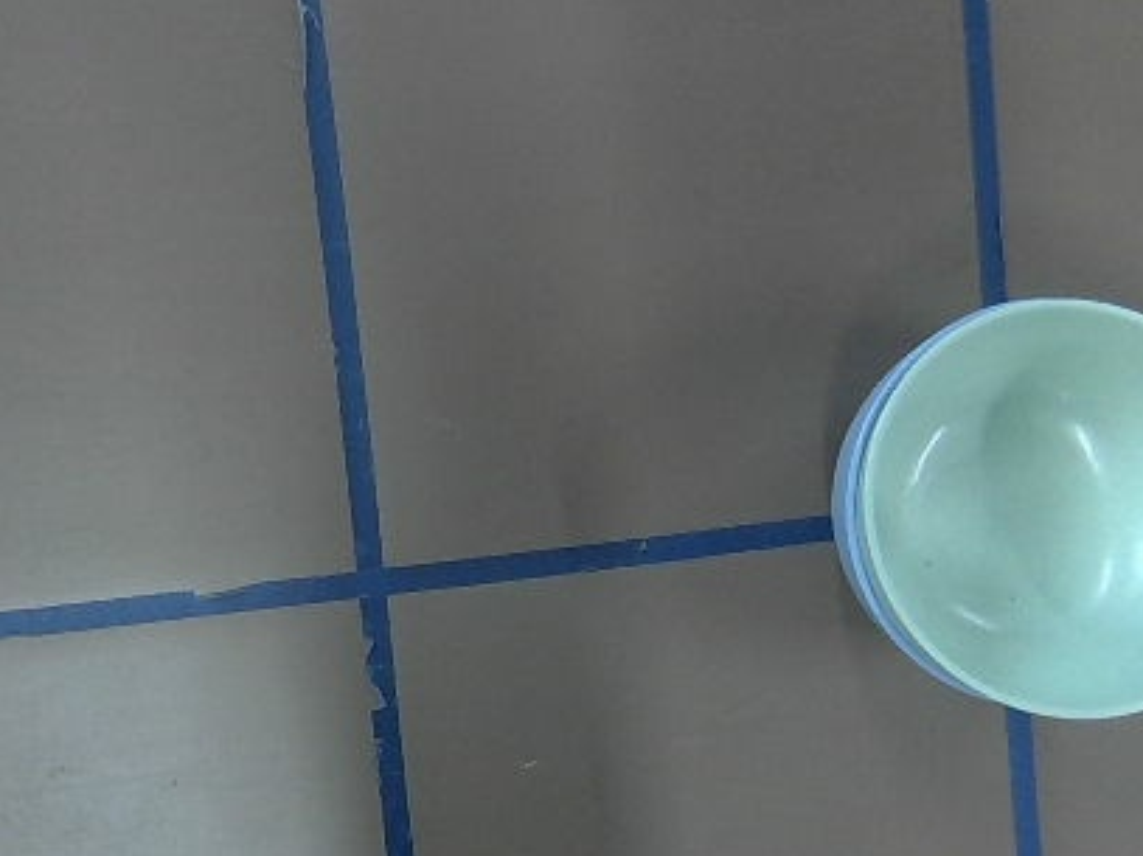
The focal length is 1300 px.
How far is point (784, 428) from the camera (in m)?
0.480
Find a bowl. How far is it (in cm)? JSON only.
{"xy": [1057, 481], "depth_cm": 47.4}
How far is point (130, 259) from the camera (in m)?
0.459
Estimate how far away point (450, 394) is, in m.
0.470
